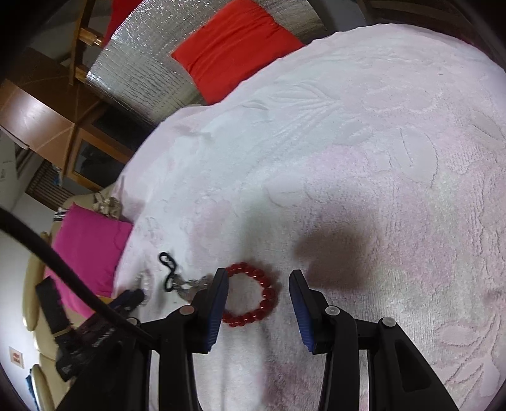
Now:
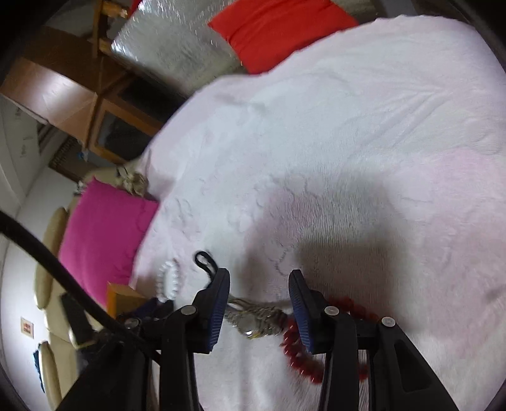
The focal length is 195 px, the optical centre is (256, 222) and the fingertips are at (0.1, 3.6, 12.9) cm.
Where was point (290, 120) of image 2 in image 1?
[223, 148]
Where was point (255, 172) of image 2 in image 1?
[198, 190]
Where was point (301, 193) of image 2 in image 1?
[220, 201]
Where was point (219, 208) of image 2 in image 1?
[175, 220]
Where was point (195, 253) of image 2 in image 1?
[159, 254]
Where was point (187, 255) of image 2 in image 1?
[154, 259]
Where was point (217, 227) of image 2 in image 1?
[174, 233]
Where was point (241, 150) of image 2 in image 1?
[191, 174]
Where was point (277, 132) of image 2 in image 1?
[214, 158]
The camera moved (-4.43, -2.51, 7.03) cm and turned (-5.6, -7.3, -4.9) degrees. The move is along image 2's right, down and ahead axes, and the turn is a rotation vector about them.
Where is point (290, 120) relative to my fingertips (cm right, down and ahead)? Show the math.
Match in image 1: (223, 148)
Lens distortion: too large to triangulate
Depth ~ 20.6 cm
Right of the camera ~ 4.0 cm
Down from the camera ~ -12.1 cm
From the fingertips = (right, down, depth) - fingertips = (4.0, -12.1, 20.6) - (0.1, 3.6, 12.9) = (3.9, -15.7, 7.7) cm
Between the fingers? no
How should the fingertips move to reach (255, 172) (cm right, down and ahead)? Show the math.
Match in image 1: (198, 190)
Lens distortion: too large to triangulate
Depth ~ 20.6 cm
Right of the camera = (x - centre x) * depth / focal length = (255 - 256) * 20.6 / 195 = -0.1 cm
Down from the camera = (y - centre y) * depth / focal length = (172 - 222) * 20.6 / 195 = -5.3 cm
From the fingertips = (right, down, depth) - fingertips = (-0.1, -5.3, 20.6) - (0.1, 3.6, 12.9) = (-0.2, -8.9, 7.7) cm
Between the fingers? no
